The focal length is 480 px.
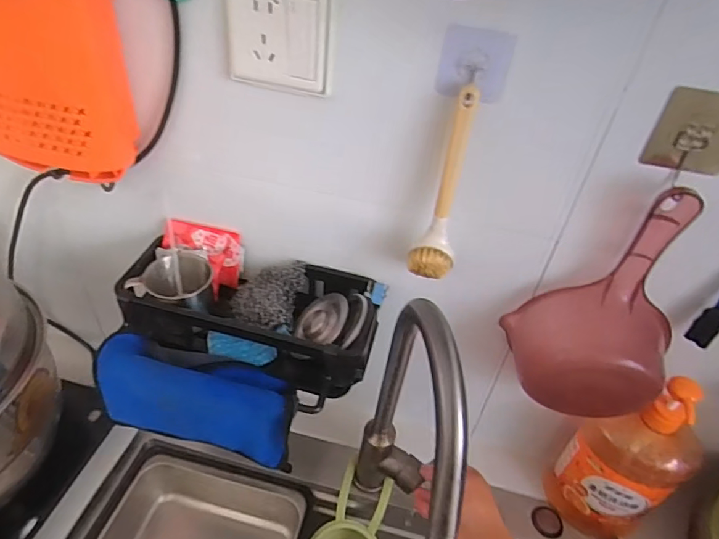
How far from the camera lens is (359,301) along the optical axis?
0.53 m

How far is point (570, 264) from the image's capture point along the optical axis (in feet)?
1.62

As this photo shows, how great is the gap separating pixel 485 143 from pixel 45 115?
41.8 cm

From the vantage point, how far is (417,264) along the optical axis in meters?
0.49

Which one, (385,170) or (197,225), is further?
(197,225)

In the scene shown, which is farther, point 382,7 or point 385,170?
point 385,170

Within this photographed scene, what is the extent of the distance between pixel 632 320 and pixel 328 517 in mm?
464

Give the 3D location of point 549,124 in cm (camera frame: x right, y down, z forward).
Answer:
(17.1, -13.1, 43.7)

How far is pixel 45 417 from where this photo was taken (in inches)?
21.93

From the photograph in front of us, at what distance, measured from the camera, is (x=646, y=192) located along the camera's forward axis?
430mm

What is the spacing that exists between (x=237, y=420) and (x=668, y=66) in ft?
1.65

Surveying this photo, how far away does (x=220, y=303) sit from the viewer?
0.58 m

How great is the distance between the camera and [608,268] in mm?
471

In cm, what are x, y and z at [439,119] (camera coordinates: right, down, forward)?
(7.2, -13.3, 43.2)

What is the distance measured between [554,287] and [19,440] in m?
0.59

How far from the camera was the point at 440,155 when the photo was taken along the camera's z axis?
0.44 m

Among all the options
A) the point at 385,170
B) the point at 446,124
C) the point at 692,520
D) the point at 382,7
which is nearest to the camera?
the point at 382,7

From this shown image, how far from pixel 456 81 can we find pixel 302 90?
139 mm

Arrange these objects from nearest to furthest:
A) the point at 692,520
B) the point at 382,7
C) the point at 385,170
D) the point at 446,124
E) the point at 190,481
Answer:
the point at 382,7 < the point at 446,124 < the point at 385,170 < the point at 692,520 < the point at 190,481

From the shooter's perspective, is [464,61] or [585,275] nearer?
[464,61]

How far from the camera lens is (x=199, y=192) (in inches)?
21.73

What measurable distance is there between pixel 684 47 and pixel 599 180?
117 mm

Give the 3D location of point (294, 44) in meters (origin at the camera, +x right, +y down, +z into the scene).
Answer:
(-0.056, -0.194, 0.417)
